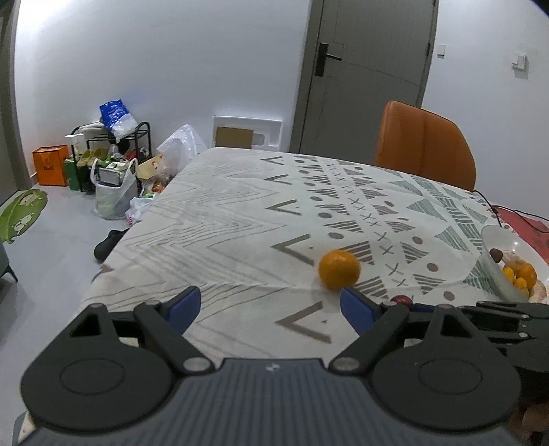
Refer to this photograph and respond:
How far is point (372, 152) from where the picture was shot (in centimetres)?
167.3

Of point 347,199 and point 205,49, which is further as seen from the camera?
point 205,49

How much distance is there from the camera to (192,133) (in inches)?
57.20

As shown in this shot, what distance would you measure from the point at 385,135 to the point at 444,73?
115.9 cm

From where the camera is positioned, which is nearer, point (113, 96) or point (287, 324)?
point (287, 324)

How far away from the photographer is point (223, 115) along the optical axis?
5.040ft

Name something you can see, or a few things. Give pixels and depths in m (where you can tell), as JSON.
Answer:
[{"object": "white plate", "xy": [494, 264]}, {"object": "red fruit", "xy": [400, 300]}, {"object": "black cable", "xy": [491, 207]}, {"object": "rack", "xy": [142, 132], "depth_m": 1.479}, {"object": "orange chair", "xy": [425, 144], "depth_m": 0.739}]

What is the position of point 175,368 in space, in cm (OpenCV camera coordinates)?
(-2.6, 3.7, 5.7)

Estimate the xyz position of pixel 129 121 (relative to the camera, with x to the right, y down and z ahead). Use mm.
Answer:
(-959, -724, 1410)

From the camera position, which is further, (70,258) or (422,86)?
(422,86)

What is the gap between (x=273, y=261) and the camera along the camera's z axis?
242mm

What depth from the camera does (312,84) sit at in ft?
4.66

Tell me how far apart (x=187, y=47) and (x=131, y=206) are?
106.4 centimetres

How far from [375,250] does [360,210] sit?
0.09 meters

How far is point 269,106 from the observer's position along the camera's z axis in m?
1.51

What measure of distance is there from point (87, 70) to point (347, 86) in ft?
6.16

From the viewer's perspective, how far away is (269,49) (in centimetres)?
128.8

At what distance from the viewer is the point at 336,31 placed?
119.7cm
